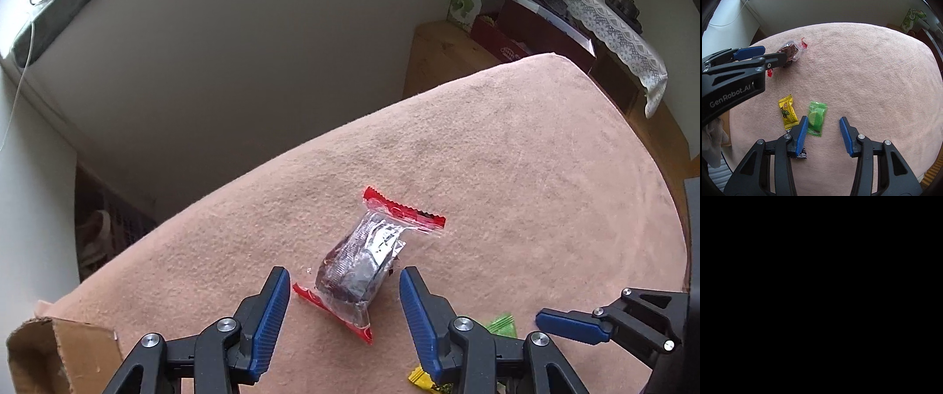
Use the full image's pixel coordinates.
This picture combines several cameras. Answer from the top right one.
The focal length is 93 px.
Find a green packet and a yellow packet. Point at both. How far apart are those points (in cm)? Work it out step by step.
Green packet: at (817, 119), depth ≈ 12.1 cm
Yellow packet: at (788, 113), depth ≈ 12.1 cm
Gap across the image ≈ 4.2 cm
Depth gap = 12.1 − 12.1 = 0.0 cm
Straight-line distance = √(gap across the image² + depth gap²) = √(4.2² + 0.0²) = 4.2 cm
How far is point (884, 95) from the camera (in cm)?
11.7
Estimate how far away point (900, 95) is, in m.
0.113
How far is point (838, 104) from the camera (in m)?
0.124
